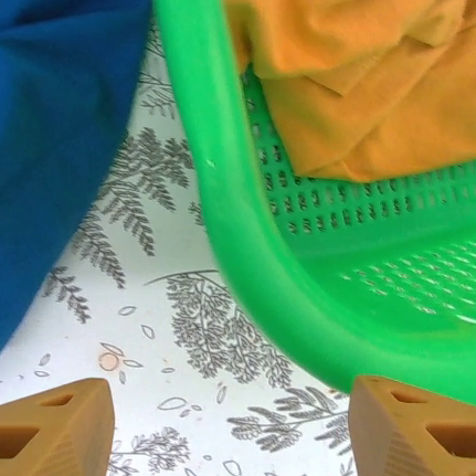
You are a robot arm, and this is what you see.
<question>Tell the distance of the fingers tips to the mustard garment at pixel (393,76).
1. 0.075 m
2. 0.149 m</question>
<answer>2. 0.149 m</answer>
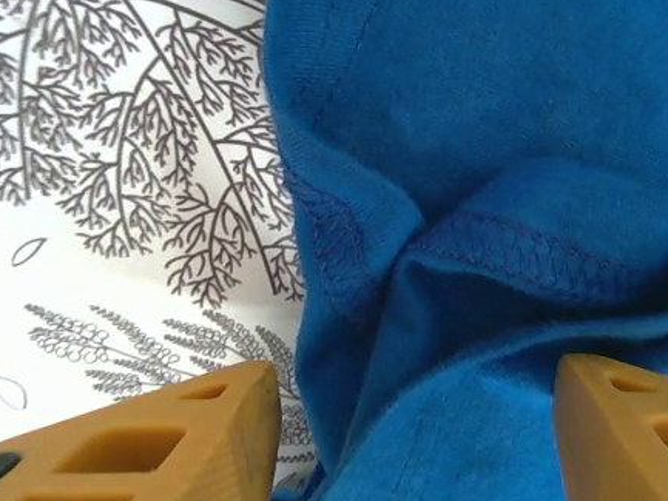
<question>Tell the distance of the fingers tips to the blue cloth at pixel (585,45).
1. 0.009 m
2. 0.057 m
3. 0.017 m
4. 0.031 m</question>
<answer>2. 0.057 m</answer>
